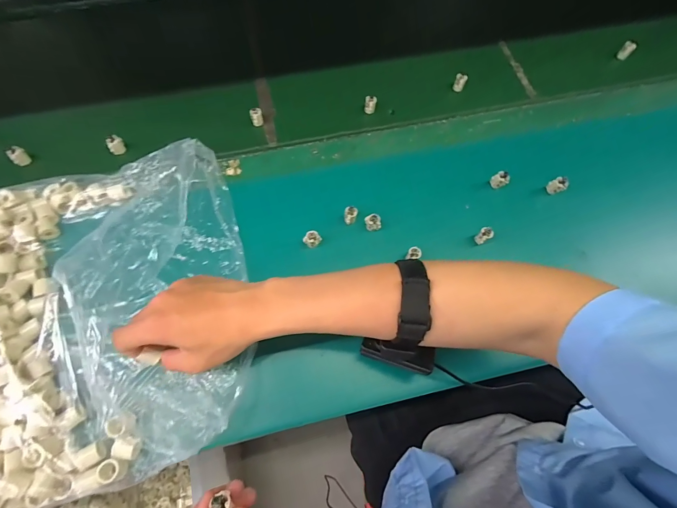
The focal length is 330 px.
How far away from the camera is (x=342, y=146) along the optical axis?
468 millimetres

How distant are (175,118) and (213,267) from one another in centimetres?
27.9

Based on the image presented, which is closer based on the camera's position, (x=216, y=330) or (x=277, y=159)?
(x=216, y=330)

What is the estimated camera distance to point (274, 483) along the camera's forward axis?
0.916 meters

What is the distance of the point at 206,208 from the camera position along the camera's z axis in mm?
422

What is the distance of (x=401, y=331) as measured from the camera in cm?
26.7

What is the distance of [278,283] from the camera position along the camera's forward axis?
0.299m

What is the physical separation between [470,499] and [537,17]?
1.300 m

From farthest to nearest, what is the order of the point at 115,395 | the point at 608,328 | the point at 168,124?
the point at 168,124 > the point at 115,395 > the point at 608,328

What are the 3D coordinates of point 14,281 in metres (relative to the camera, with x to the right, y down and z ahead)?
(-0.359, 0.031, 0.365)

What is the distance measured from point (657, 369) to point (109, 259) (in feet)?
1.630

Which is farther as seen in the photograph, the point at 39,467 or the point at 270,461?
the point at 270,461

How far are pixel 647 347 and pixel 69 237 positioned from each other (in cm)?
54.5

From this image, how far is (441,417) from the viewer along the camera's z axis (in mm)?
490

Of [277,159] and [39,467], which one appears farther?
[277,159]

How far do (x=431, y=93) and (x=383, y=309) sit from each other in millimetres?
664

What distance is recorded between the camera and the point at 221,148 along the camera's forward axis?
1.829ft

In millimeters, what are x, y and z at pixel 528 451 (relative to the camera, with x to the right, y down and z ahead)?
(202, 209, 351)

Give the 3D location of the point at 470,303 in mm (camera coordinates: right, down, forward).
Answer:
(99, 37, 249)

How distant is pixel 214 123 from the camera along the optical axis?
0.542m

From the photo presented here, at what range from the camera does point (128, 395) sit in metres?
0.345

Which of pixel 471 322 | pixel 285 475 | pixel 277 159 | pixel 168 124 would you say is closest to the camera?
pixel 471 322

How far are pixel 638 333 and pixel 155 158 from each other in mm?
493
